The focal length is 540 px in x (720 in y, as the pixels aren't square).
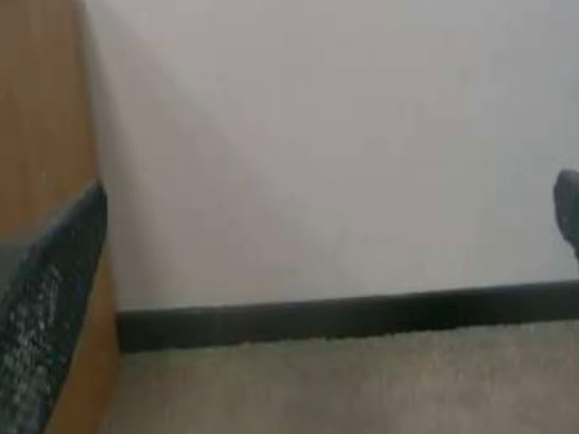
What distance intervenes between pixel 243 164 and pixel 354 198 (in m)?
0.170

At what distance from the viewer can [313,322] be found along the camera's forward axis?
2.818 feet

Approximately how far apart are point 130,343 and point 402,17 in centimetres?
54.9

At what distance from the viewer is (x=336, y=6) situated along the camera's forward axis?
0.719m

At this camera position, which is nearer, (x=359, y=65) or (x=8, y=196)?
(x=8, y=196)

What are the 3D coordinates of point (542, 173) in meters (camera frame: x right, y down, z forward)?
(0.380, -0.050, 0.809)

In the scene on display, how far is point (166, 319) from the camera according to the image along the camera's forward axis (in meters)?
0.844

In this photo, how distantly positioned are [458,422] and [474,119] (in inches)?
12.56

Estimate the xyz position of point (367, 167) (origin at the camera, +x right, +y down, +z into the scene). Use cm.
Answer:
(11.4, -5.5, 79.2)

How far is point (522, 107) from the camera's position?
77.6cm

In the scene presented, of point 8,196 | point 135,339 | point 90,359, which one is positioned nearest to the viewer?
point 8,196

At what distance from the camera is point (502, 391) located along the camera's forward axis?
2.550 ft

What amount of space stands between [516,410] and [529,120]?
30.8 centimetres

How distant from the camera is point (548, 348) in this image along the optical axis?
0.833 meters

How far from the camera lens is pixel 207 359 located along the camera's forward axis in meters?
0.841

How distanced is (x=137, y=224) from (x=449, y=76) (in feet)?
1.577

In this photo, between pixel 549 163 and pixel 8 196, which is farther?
pixel 549 163

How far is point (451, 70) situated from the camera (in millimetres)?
754

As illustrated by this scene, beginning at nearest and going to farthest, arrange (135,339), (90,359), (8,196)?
(8,196)
(90,359)
(135,339)

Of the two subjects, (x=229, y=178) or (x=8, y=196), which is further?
(x=229, y=178)

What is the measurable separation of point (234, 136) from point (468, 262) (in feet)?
1.289

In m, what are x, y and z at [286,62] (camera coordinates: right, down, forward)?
(-0.004, -0.160, 0.739)

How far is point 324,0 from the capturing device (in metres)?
0.715
